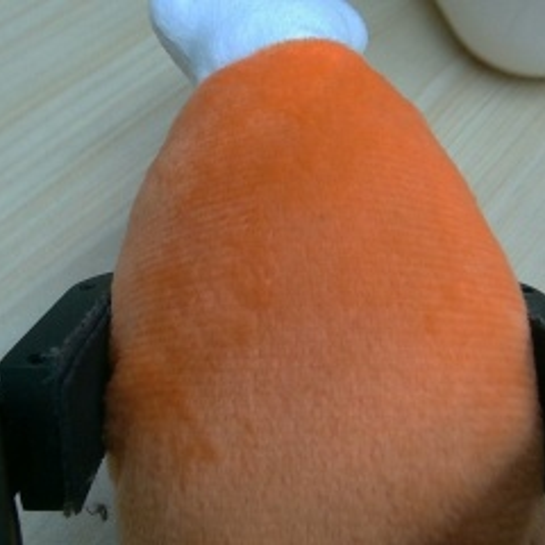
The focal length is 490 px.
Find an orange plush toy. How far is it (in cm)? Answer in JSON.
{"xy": [323, 403], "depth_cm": 5.9}
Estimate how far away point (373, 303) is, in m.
0.062
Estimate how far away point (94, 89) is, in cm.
16.7
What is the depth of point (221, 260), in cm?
6.6
